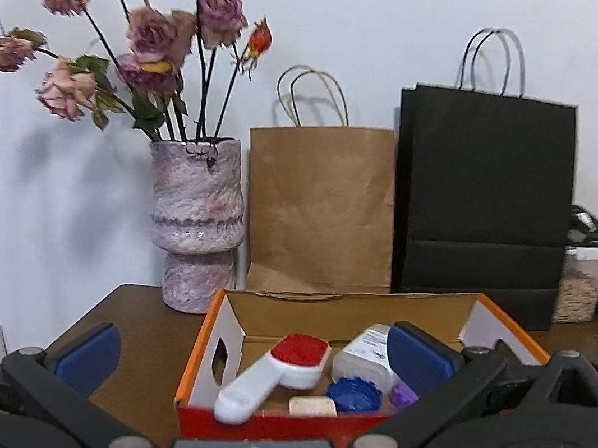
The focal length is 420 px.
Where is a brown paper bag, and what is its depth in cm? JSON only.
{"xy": [320, 201], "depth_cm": 56.5}
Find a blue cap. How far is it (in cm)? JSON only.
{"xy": [352, 393], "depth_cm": 35.3}
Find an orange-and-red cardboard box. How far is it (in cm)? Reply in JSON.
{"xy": [243, 322], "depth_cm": 49.9}
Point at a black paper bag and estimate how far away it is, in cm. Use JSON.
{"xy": [486, 165], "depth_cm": 48.0}
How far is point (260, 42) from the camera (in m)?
0.379
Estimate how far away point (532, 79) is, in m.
0.537
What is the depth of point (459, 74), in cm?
55.7
